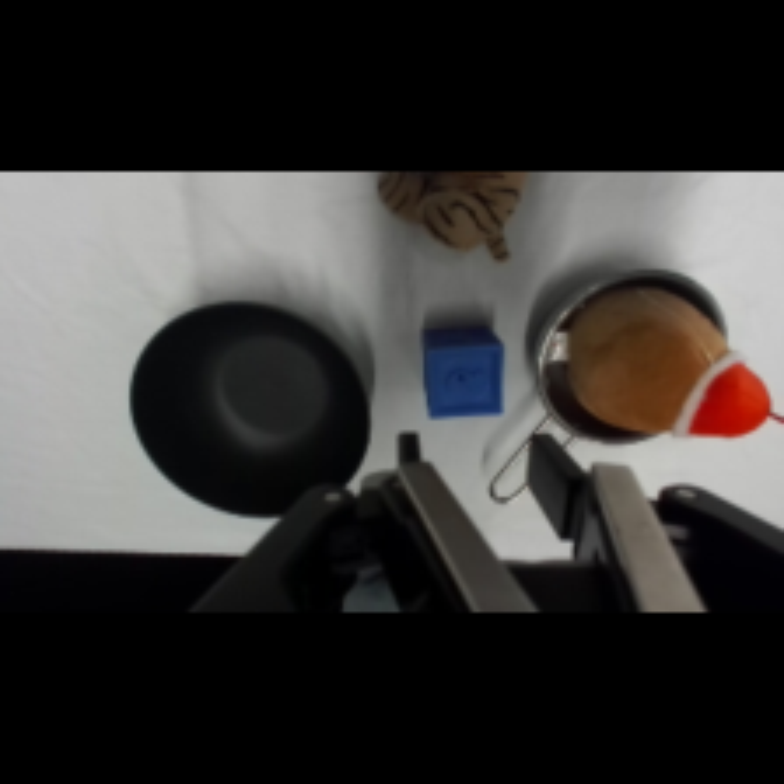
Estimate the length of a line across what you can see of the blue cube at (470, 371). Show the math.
Real span ≈ 5.7 cm
Opposite edges: (425, 371), (502, 371)
Apparent span = 502 - 425 = 77 px
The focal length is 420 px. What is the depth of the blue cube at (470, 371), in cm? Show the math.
Depth = focal length × real span / apparent span = 420 × 5.7 / 77 = 31.1 cm
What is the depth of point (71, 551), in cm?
45.2
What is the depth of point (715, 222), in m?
0.317
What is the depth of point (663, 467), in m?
0.399
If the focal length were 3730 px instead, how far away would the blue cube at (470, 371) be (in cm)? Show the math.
Depth = focal length × real span / apparent span = 3730 × 5.7 / 77 = 276.1 cm
